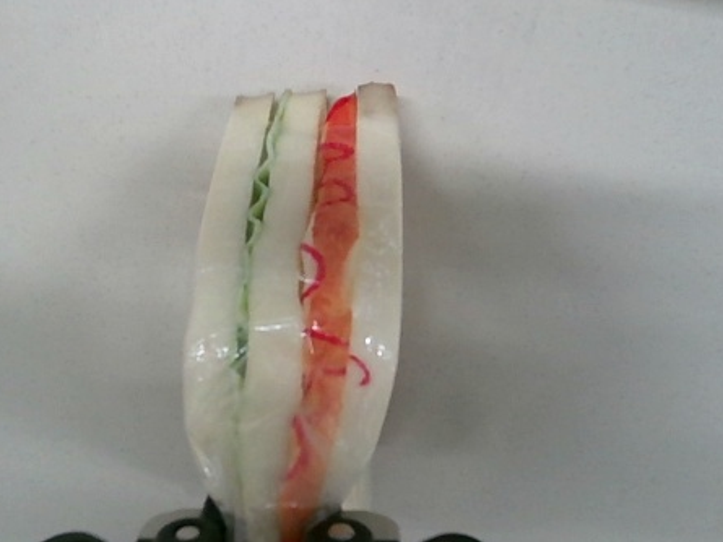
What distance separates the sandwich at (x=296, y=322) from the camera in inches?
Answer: 5.5 in
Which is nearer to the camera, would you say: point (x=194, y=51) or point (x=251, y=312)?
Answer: point (x=251, y=312)
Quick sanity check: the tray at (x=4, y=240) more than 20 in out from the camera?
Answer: no
